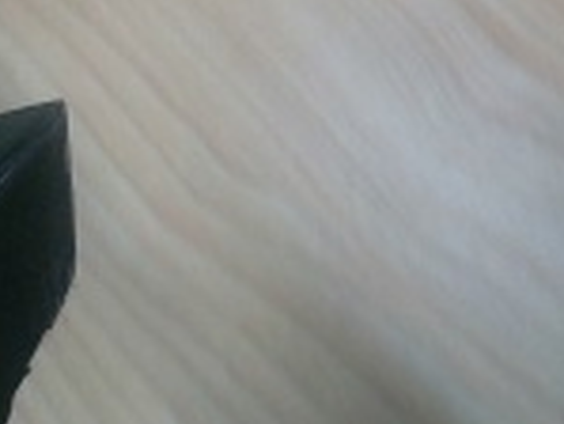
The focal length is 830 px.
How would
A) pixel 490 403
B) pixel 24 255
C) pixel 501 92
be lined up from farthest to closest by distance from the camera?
pixel 501 92 > pixel 490 403 > pixel 24 255

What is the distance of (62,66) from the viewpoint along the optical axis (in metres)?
0.21

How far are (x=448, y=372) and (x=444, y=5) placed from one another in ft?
0.29

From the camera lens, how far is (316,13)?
0.20m

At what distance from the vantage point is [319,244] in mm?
175

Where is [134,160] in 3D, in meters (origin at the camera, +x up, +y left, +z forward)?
(0.012, 0.034, 0.191)

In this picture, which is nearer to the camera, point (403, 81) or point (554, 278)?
point (554, 278)

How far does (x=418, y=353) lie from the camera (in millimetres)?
162

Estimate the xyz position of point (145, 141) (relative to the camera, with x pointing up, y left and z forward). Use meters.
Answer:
(0.017, 0.032, 0.193)

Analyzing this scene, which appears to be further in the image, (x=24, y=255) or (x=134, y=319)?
(x=134, y=319)

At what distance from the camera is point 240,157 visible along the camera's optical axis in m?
0.19

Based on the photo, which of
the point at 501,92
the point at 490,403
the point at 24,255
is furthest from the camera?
the point at 501,92

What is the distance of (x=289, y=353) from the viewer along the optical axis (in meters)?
0.17

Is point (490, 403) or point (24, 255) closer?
point (24, 255)

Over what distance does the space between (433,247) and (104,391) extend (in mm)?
72

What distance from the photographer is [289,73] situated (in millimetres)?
195

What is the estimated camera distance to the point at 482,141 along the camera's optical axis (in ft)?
0.59

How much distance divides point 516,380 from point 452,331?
1.5cm

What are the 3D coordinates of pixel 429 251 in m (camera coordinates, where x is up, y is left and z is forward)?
(-0.008, -0.030, 0.170)

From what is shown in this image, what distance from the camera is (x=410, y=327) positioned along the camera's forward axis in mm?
164

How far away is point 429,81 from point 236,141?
4.7 centimetres

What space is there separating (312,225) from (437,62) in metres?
0.05

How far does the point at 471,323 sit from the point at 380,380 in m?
0.02
